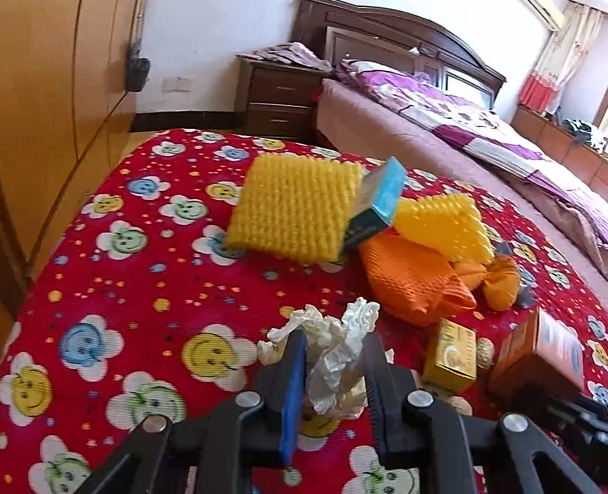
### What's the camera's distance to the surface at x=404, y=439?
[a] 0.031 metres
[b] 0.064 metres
b

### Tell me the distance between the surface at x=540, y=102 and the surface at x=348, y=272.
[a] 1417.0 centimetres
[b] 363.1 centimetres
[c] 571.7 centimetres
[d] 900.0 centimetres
b

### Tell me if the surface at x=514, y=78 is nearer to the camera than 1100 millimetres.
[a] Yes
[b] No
b

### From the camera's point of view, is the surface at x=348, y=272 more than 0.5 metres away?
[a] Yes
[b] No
b

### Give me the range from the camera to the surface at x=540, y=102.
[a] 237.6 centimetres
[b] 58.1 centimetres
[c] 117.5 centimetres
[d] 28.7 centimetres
a

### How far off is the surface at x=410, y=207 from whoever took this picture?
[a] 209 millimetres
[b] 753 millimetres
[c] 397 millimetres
a

